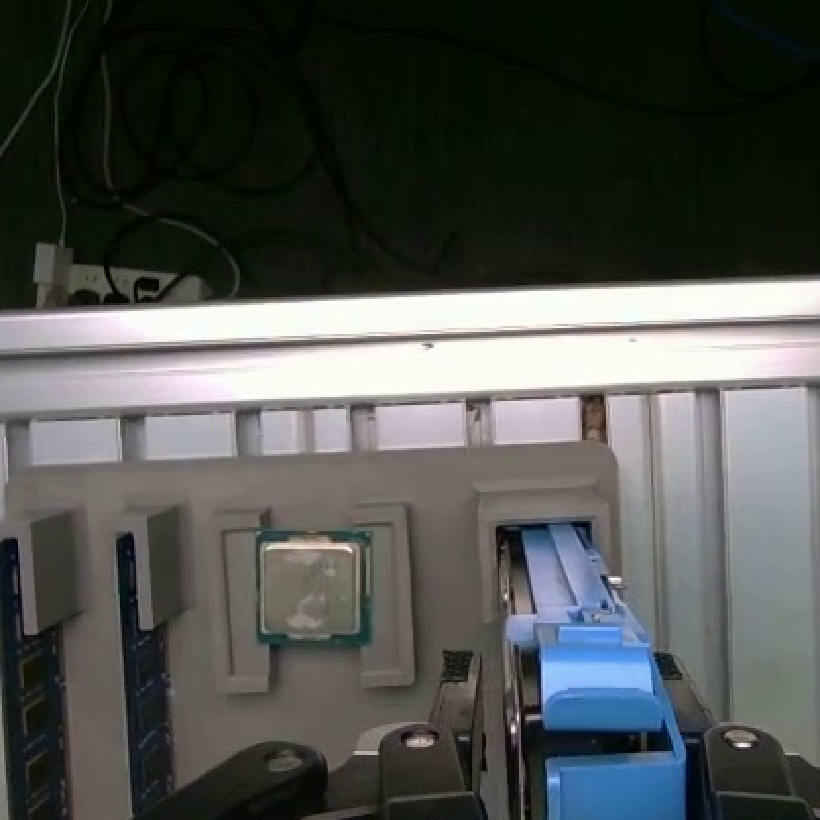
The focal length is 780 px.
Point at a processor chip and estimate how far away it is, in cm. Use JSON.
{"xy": [313, 575], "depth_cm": 25.0}
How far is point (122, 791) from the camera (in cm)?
26.2
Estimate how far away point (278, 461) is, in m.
0.26
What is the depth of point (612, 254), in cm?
110.3
